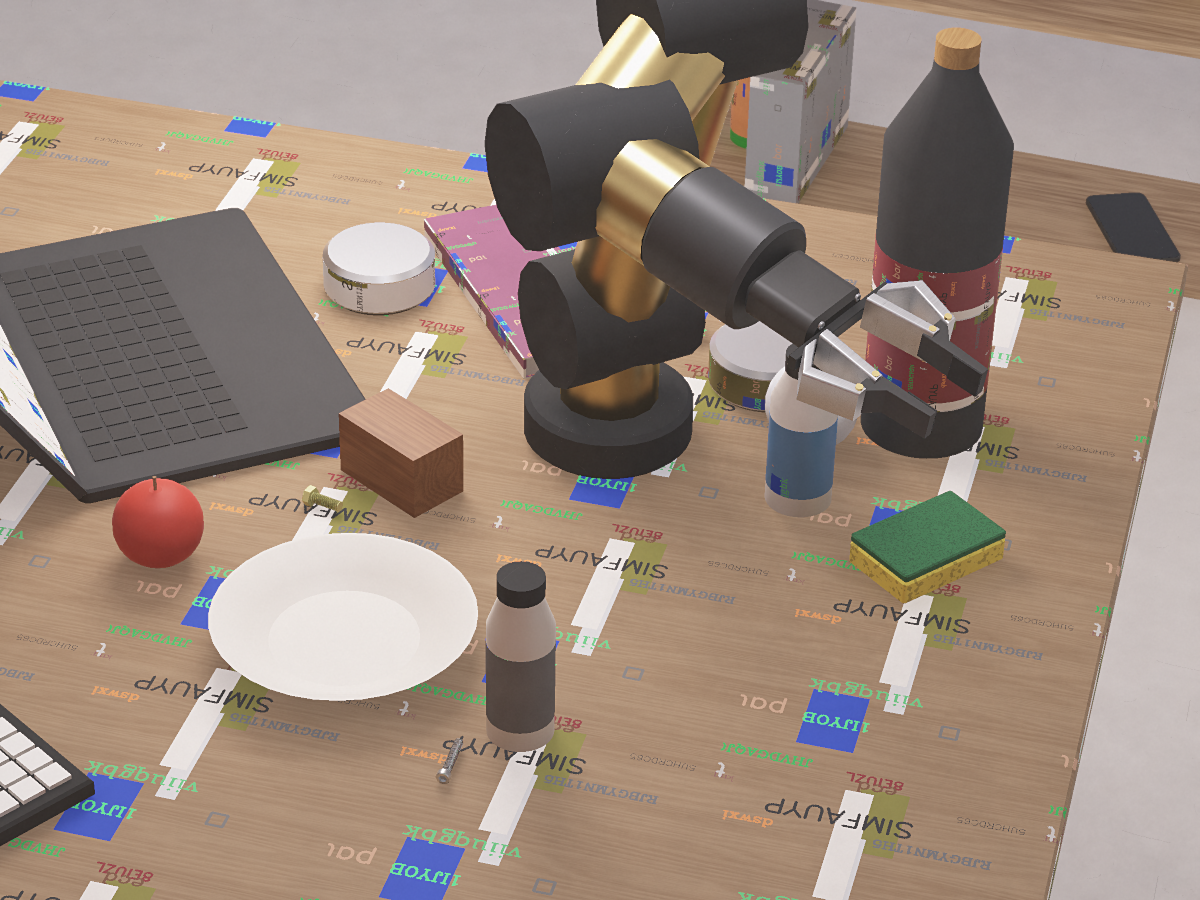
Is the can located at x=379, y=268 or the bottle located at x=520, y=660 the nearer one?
the bottle

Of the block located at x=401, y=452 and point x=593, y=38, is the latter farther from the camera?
yes

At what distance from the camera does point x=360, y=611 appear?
around 6.7 ft

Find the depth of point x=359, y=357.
around 7.5 ft

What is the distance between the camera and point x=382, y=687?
around 6.4 ft

